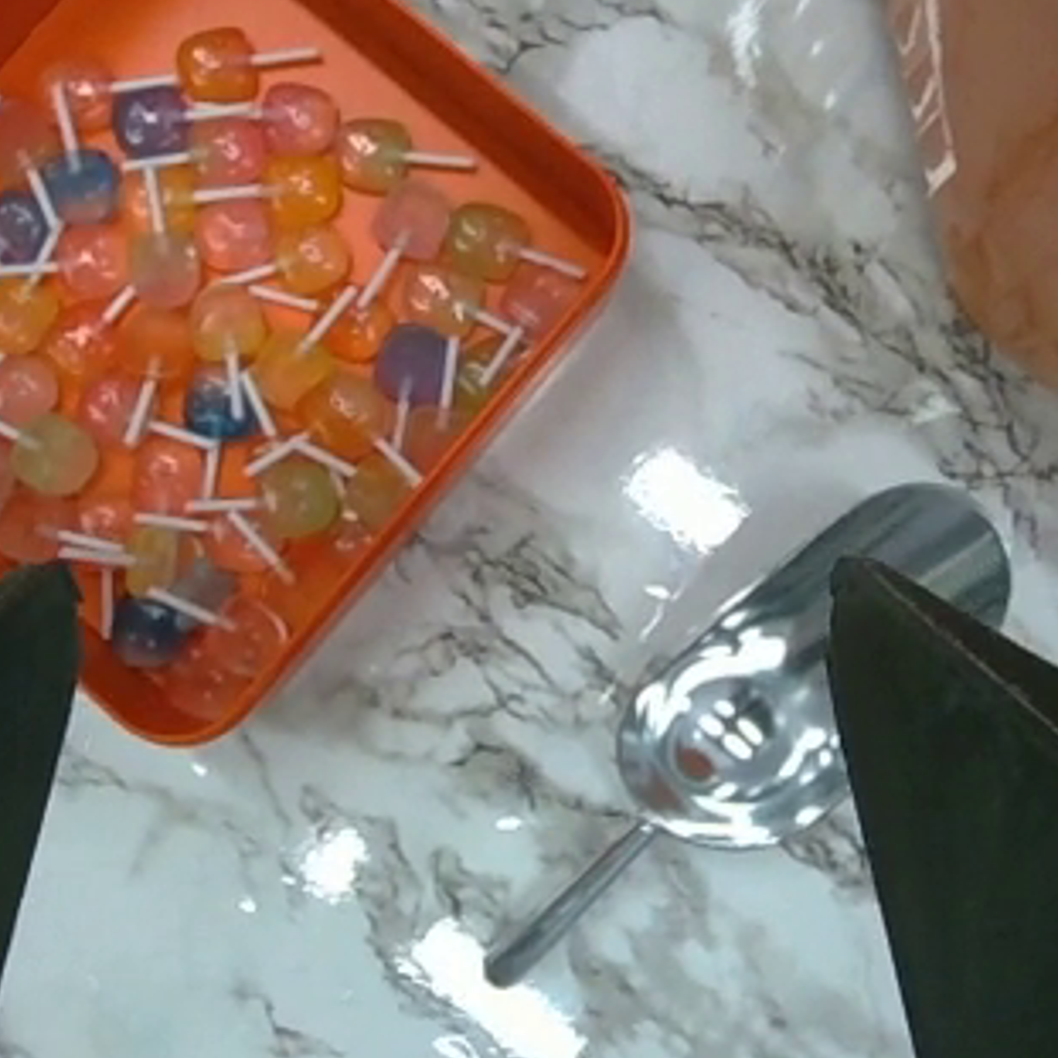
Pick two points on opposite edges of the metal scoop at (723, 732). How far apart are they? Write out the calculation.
Physical span ≈ 5.9 cm
Edges: (664, 668), (809, 826)
Span in pixels = √((809 − 664)² + (826 − 668)²) = 214 px
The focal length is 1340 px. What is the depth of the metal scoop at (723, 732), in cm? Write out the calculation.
Distance = focal length × physical span ÷ span in pixels = 1340 × 5.9 ÷ 214 = 36.9 cm
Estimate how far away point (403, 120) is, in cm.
39.2
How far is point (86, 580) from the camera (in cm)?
37.6
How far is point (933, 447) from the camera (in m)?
0.386
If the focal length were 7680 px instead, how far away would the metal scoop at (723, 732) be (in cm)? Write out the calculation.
Distance = focal length × physical span ÷ span in pixels = 7680 × 5.9 ÷ 214 = 211.7 cm
